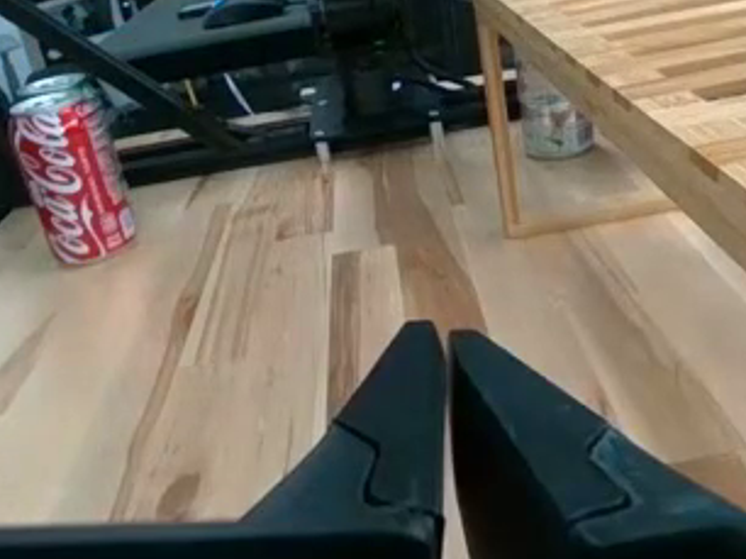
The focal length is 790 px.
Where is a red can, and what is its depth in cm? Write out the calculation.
Pixel: (69, 169)
Edges: (24, 182), (115, 155)
Span in the image = √((115 − 24)² + (182 − 155)²) = 95 px
Physical span ≈ 6.8 cm
Distance from the camera = focal length × physical span ÷ span in the image = 790 × 6.8 ÷ 95 = 56.5 cm
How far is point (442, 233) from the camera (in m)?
0.554
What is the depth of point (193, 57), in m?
1.073
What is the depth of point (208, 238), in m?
0.614
